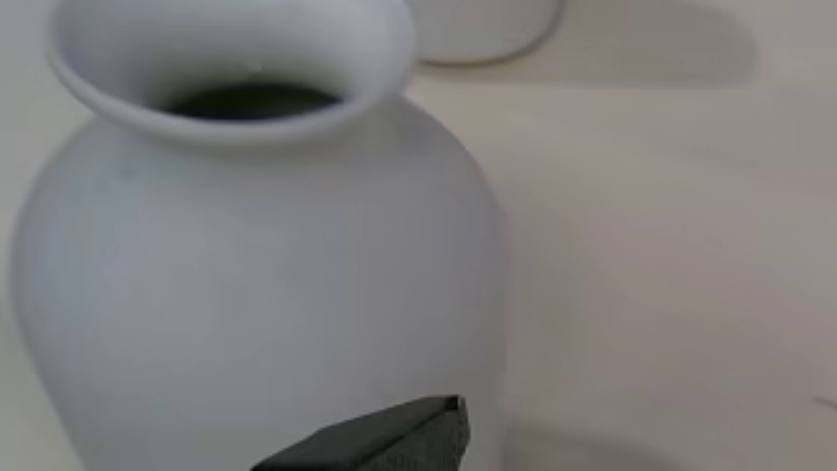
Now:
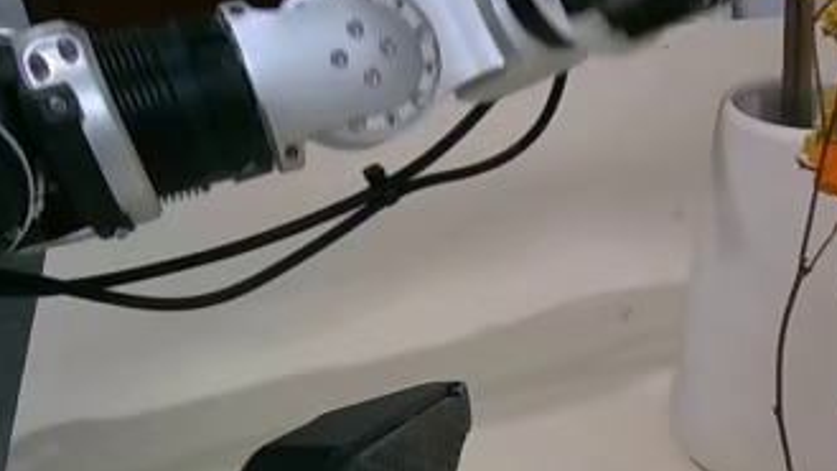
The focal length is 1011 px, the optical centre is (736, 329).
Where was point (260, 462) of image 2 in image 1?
on the gripper
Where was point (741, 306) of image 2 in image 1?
out of view
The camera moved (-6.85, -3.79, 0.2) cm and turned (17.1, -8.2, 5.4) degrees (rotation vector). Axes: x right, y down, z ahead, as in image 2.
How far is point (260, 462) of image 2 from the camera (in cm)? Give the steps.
In image 1: it moves with the camera, so can't triangulate
Estimated depth: about 7.5 cm
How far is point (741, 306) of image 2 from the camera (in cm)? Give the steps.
In image 1: out of view, so can't triangulate
Estimated depth: about 33.7 cm
